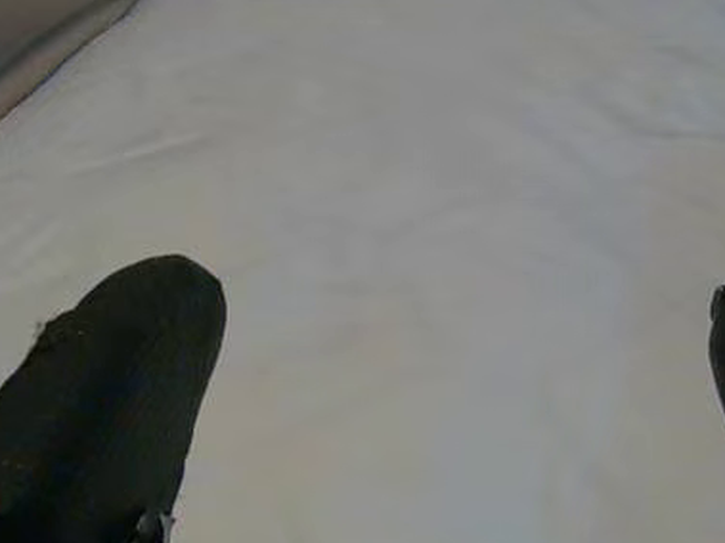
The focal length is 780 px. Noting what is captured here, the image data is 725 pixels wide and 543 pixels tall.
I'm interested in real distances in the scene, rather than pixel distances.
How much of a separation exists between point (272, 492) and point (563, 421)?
11.6 cm

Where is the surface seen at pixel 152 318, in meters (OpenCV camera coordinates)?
(-0.023, 0.005, 0.086)

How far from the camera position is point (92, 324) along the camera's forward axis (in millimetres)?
83

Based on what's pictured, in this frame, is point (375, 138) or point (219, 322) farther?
point (375, 138)

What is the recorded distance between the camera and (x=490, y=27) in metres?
0.569

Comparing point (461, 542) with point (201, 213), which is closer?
point (461, 542)

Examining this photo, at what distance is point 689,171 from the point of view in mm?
424

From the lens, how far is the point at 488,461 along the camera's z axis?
29.7cm

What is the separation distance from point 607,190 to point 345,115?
169 millimetres

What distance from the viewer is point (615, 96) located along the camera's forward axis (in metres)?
0.488

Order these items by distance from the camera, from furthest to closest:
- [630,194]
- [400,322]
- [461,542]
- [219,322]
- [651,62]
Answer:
[651,62], [630,194], [400,322], [461,542], [219,322]

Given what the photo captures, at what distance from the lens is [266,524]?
0.284 meters

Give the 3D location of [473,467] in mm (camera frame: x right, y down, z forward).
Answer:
(42, 74, 296)

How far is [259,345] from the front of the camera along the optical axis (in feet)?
1.146

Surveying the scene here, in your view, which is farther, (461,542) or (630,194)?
(630,194)

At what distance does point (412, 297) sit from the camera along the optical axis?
0.366 m

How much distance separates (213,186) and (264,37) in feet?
0.606

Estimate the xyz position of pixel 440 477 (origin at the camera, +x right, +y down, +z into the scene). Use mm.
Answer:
(29, 77, 294)

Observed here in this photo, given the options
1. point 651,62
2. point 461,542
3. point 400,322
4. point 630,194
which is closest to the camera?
point 461,542

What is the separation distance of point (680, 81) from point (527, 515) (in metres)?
0.338

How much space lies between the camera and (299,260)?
1.279 ft

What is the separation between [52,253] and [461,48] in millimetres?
306

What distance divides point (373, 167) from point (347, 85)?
0.098 m
